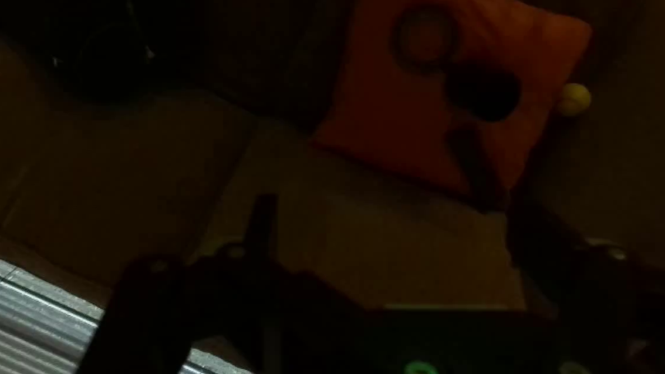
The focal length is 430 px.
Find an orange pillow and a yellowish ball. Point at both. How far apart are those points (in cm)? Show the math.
Orange pillow: at (387, 125), depth: about 83.0 cm
Yellowish ball: at (574, 101), depth: about 78.4 cm
Difference in the image plane: about 33.6 cm
Depth difference = 83.0 - 78.4 = 4.6 cm
Total distance = sqrt(difference in the image plane^2 + depth difference^2) = sqrt(33.6^2 + 4.6^2) = 33.9 cm
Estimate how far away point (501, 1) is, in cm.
72.5
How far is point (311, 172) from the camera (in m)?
0.873
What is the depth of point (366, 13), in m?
0.791
